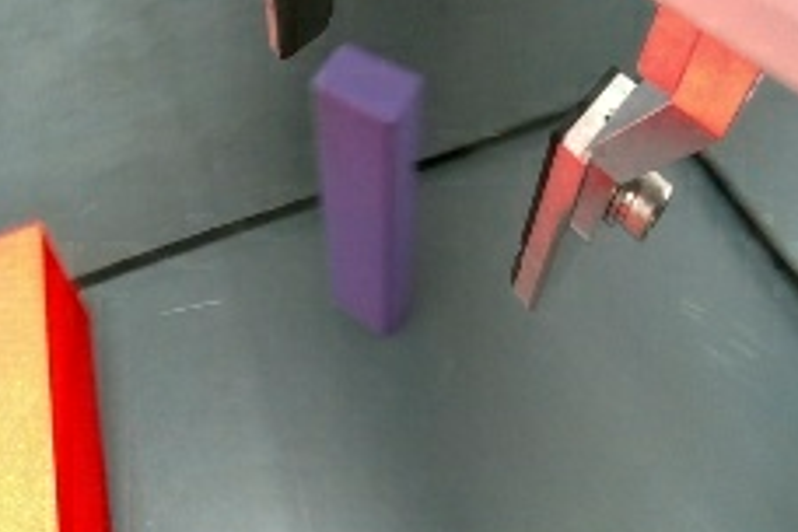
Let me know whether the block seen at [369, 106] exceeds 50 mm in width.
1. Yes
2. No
2.
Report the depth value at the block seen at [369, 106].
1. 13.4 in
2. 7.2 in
2.
